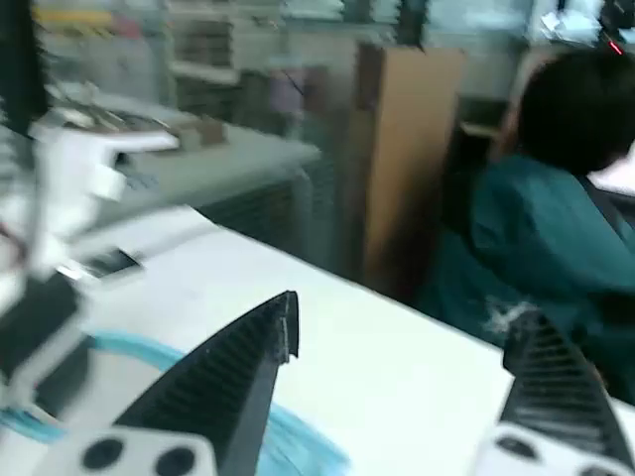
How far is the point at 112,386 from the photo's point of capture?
16.05 inches

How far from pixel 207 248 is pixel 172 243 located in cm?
5.5

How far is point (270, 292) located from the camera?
55.8 centimetres

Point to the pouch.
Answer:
(129, 348)

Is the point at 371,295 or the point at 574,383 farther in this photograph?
the point at 371,295

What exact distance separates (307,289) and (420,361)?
0.568ft

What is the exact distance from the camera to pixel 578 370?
94 mm

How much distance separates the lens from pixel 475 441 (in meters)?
0.380

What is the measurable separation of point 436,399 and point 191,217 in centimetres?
48.8

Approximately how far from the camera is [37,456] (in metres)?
0.339

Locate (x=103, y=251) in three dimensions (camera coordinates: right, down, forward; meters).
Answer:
(-0.311, 0.018, 0.621)

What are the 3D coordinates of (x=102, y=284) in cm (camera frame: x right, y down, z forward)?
(-27.8, 5.6, 55.4)

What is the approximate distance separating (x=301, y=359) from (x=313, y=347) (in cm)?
2.2

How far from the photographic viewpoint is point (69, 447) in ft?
0.236

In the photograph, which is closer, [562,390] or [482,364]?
[562,390]

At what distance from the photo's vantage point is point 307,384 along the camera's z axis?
42.6cm

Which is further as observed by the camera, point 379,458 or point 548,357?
point 379,458

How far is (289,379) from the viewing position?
43.0cm
